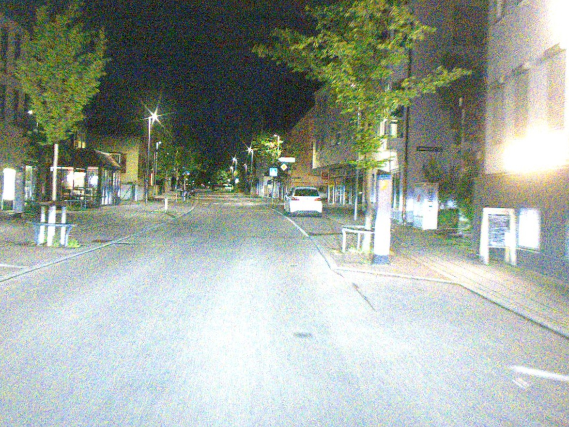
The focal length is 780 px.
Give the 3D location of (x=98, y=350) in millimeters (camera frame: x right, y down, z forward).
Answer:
(-1804, 1264, 7557)

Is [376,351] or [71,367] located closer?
[71,367]

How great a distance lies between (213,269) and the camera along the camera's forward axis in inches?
593

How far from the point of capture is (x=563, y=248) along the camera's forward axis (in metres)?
14.0

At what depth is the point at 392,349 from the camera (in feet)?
25.6

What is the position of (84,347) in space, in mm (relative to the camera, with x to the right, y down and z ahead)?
(-1957, 1252, 7657)

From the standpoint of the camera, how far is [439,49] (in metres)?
31.2

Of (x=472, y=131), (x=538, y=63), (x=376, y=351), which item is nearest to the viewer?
(x=376, y=351)

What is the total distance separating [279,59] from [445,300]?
347 inches

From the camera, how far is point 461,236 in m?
23.5

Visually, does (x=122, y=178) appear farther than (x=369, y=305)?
Yes

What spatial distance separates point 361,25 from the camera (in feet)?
57.4

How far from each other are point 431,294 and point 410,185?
19461 millimetres

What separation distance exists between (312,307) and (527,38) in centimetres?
908

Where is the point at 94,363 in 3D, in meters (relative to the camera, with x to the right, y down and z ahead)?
(-1.70, 1.28, 6.98)

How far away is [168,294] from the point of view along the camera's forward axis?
11.5m

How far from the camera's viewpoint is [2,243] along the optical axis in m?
18.8

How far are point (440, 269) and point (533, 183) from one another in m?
2.53

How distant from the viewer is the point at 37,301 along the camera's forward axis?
1053 cm

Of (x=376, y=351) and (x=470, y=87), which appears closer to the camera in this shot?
(x=376, y=351)

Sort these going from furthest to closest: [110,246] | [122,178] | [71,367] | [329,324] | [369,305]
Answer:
1. [122,178]
2. [110,246]
3. [369,305]
4. [329,324]
5. [71,367]

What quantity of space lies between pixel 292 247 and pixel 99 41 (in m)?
6.93

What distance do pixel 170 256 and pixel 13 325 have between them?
8.82 metres
